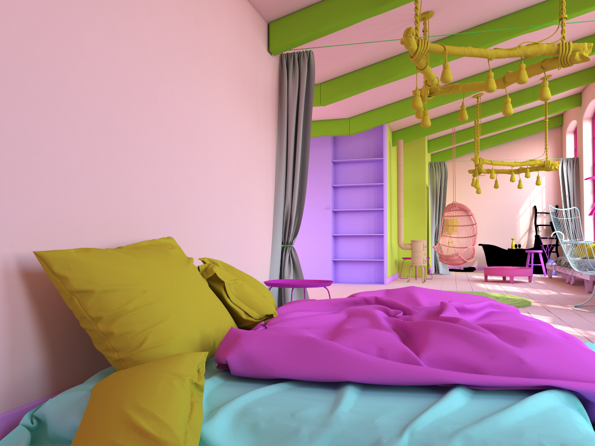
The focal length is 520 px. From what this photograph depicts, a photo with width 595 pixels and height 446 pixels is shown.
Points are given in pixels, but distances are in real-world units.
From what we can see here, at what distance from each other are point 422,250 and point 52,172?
8414 millimetres

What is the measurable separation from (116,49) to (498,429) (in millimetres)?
2539

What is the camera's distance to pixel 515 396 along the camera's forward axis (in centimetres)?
189

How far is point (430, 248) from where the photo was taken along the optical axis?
12463 mm

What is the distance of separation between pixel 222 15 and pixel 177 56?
89cm

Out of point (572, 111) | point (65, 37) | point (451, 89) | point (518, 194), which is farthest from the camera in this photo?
point (518, 194)

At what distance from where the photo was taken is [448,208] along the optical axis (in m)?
10.9

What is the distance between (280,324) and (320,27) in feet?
11.0

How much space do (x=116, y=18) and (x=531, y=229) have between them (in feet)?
43.3

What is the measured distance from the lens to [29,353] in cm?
219

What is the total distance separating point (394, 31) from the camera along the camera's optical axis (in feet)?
19.5

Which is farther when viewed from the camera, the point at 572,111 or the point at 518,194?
the point at 518,194

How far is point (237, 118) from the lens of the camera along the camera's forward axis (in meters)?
4.32

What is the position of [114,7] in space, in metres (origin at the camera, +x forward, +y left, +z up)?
(2.76, 0.98, 1.19)

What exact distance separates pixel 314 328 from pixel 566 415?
115cm

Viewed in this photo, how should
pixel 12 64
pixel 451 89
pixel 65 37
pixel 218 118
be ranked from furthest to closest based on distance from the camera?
1. pixel 451 89
2. pixel 218 118
3. pixel 65 37
4. pixel 12 64

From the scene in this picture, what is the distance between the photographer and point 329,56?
6.17 m

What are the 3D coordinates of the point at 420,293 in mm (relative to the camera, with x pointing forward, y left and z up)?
(3271, -784, -410)

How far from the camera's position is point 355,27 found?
5592 millimetres

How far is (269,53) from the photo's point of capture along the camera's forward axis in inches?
201

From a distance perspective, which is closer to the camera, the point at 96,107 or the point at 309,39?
the point at 96,107

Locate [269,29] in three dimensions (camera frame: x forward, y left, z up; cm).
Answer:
(510, 28, 197)
